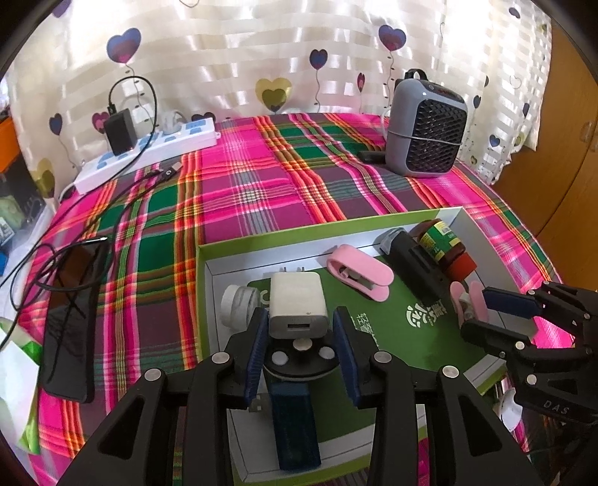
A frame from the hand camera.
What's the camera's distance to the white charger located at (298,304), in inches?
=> Around 5 in.
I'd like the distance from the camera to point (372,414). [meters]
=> Around 0.11 m.
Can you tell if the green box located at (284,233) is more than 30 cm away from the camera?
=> No.
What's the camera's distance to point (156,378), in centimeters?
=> Around 6 cm.
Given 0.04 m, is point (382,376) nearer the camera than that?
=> No.
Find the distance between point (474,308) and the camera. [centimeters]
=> Around 12 cm.
